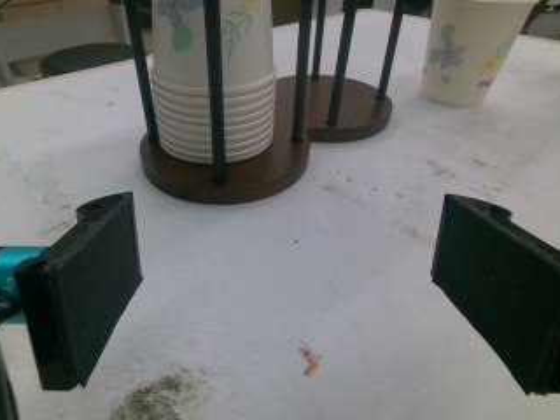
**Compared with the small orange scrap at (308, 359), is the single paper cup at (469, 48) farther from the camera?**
Yep

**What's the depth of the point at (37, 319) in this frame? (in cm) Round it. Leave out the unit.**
6

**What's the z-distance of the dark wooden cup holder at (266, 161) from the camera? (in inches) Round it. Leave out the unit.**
9

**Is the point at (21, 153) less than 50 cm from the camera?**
Yep

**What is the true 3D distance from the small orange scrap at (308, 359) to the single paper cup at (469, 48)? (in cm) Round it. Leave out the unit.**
28

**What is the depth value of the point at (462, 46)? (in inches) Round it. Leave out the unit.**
12

